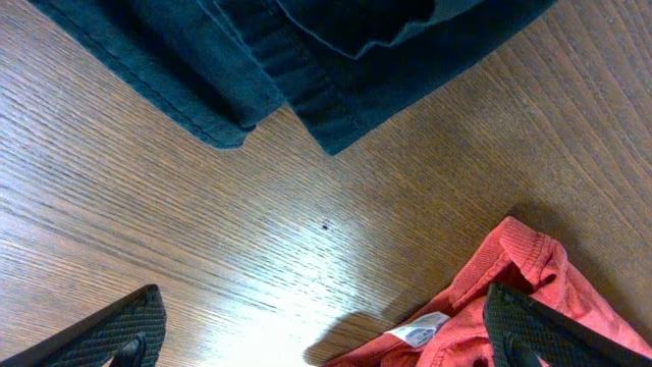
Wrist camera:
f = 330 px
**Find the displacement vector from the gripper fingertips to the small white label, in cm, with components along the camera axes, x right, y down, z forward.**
(5.6, 5.8, 10.8)

